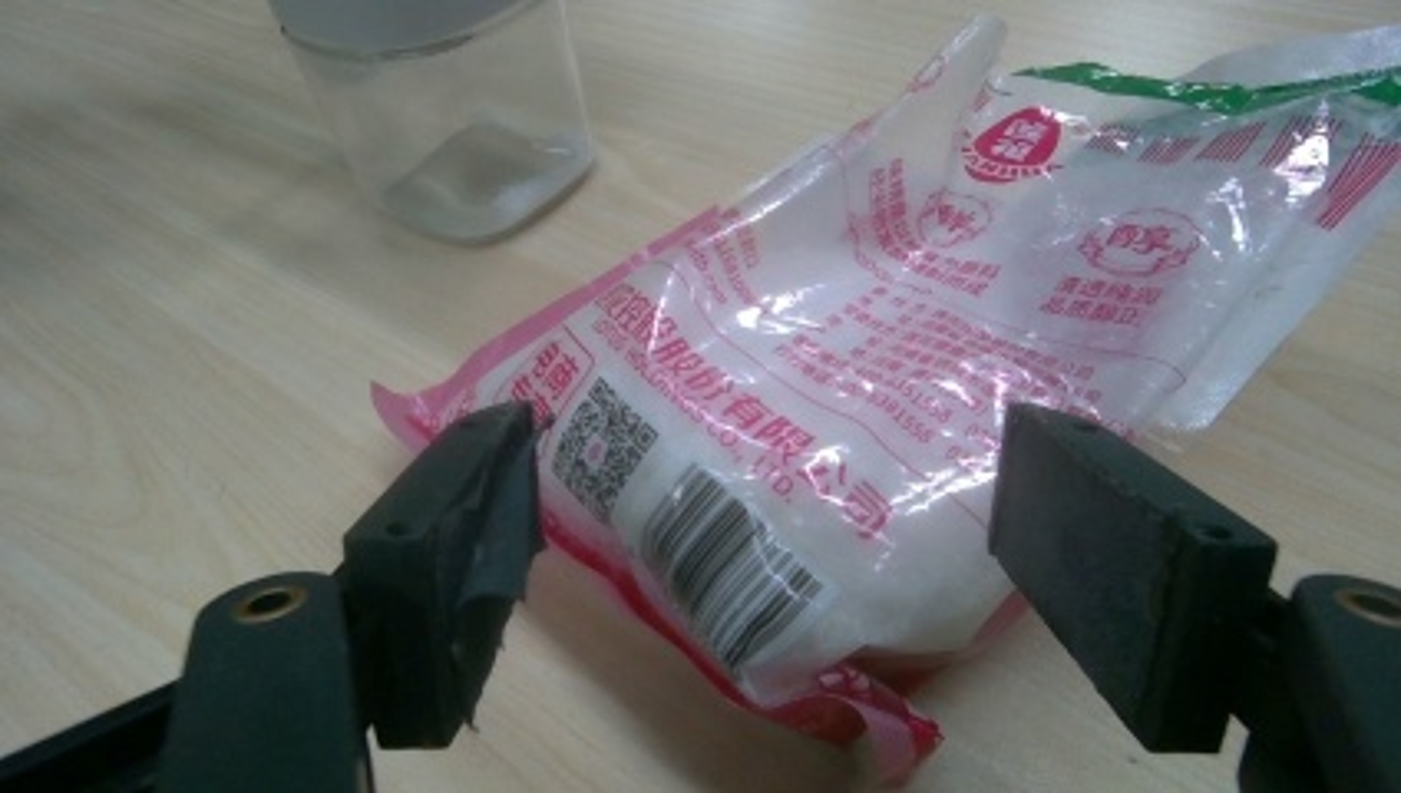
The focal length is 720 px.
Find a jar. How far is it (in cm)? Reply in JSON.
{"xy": [441, 74], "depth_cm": 20.1}
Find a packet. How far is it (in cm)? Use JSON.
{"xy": [1068, 236], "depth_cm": 15.2}
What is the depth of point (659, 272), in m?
0.144
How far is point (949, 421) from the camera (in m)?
0.123
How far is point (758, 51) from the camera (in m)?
0.319
